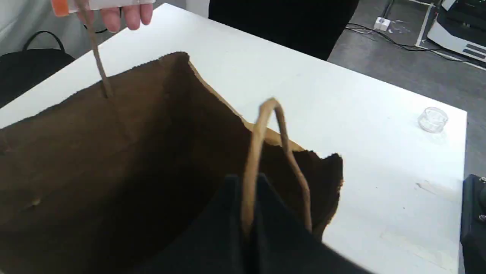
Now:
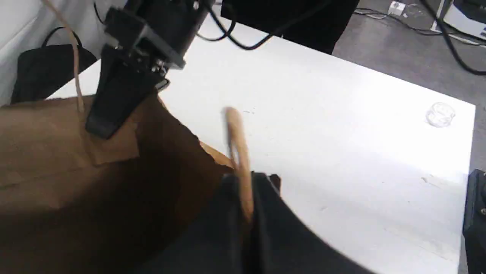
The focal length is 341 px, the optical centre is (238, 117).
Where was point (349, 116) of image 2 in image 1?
[340, 120]
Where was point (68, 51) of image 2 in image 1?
[50, 54]
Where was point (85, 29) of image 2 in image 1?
[68, 34]
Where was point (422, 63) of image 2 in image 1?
[407, 78]
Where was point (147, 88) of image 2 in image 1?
moved
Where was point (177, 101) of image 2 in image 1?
hidden
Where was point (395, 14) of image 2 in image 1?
[381, 30]
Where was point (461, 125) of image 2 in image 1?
[453, 130]
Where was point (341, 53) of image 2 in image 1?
hidden
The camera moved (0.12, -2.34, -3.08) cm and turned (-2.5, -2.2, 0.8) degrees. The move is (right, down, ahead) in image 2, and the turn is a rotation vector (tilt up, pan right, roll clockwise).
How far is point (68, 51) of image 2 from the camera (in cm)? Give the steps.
In image 1: (50, 54)
Lens distortion: small
Without the rotation = (50, 54) rotated by (2.5, 2.2, -0.8) degrees = (64, 42)
Disparity in y = 42 - 51 = -9 px, too small to triangulate
Depth by eye: about 129.1 cm
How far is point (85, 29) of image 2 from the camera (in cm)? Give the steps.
In image 1: (68, 34)
Lens distortion: small
Without the rotation = (68, 34) rotated by (2.5, 2.2, -0.8) degrees = (81, 22)
Disparity in y = 22 - 29 = -7 px, too small to triangulate
Depth by eye: about 153.5 cm
